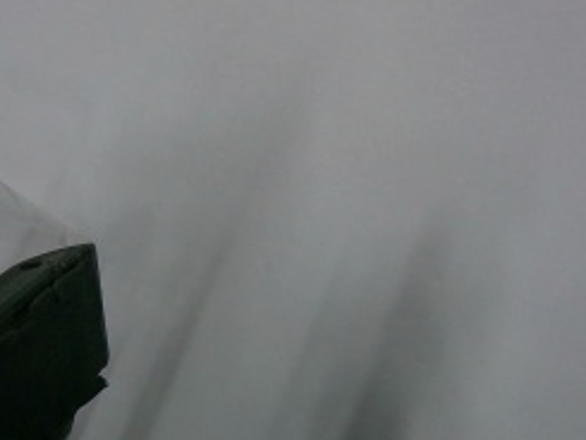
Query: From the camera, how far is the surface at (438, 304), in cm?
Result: ~16.9 cm
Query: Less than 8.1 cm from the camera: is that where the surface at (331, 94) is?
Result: no
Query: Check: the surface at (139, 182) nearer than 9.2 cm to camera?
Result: no
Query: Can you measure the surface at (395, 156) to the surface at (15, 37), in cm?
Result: ~14.7 cm
